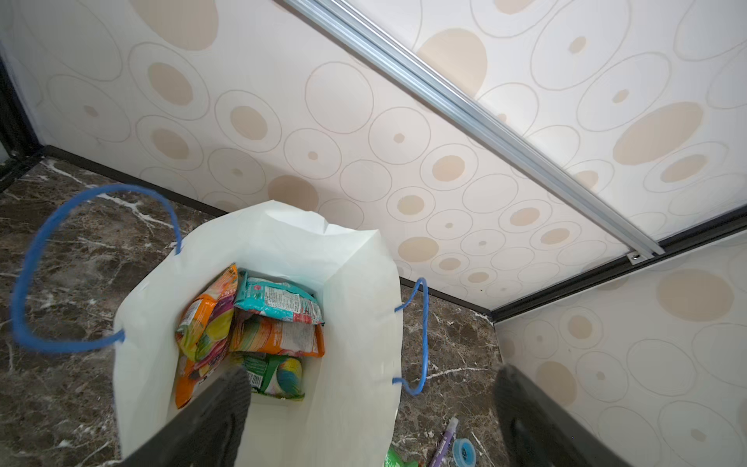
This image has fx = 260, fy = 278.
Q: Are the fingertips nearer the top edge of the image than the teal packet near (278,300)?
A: no
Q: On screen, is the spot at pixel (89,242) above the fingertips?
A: yes
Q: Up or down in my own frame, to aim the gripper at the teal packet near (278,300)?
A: down
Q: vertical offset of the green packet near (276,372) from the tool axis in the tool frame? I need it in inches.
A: down 11.2 in
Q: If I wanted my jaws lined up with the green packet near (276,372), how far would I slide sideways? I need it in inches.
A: left 5.9 in
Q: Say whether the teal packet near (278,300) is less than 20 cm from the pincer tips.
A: no
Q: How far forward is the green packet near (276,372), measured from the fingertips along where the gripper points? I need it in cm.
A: 21.5 cm
